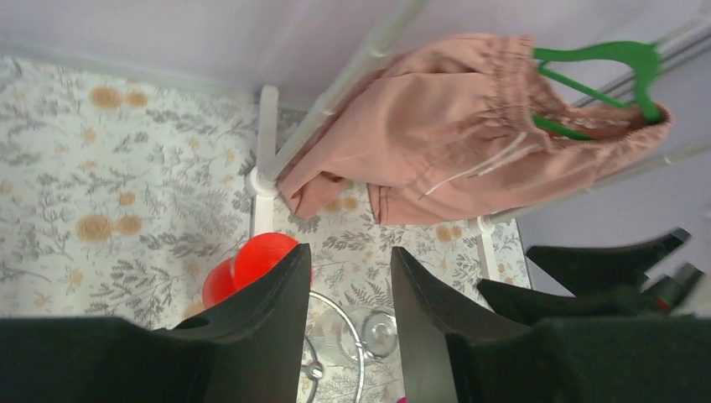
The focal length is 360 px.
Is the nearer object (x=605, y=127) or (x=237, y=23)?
(x=605, y=127)

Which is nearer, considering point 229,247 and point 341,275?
point 229,247

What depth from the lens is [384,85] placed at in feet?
1.157

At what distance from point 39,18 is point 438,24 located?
0.553 meters

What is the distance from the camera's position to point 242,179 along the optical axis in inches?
23.50

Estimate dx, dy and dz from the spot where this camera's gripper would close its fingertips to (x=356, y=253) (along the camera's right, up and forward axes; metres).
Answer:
(0.001, -0.068, 0.508)

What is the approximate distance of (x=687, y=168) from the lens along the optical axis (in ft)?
2.191

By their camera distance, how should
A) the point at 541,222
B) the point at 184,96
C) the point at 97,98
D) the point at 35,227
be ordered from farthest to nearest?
the point at 541,222
the point at 184,96
the point at 97,98
the point at 35,227

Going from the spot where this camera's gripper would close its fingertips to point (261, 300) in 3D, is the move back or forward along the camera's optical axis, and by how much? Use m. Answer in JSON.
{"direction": "back", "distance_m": 0.062}

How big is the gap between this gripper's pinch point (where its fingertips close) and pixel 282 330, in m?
0.065

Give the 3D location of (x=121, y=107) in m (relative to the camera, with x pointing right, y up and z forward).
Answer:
(-0.358, 0.148, 0.542)

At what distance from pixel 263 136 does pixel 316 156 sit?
207mm

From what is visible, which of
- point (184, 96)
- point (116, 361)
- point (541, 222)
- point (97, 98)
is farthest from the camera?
point (541, 222)

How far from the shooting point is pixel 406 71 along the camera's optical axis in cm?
34.2

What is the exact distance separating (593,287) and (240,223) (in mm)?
473

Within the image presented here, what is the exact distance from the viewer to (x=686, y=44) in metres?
0.654

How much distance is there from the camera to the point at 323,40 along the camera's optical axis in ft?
1.839

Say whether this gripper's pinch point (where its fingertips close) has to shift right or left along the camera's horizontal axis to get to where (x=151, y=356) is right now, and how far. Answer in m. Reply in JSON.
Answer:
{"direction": "left", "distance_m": 0.020}

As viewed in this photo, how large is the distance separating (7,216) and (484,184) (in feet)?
2.183

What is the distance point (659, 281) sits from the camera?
0.232m

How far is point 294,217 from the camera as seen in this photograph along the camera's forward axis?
620 millimetres

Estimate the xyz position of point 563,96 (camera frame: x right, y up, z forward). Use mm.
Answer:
(243, 129, 423)

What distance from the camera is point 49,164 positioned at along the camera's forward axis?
1.560 ft

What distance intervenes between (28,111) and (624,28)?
3.042 ft

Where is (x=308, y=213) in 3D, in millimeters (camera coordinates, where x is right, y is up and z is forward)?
(-82, -14, 610)

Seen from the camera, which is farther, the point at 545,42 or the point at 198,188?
the point at 545,42

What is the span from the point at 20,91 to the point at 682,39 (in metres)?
1.075
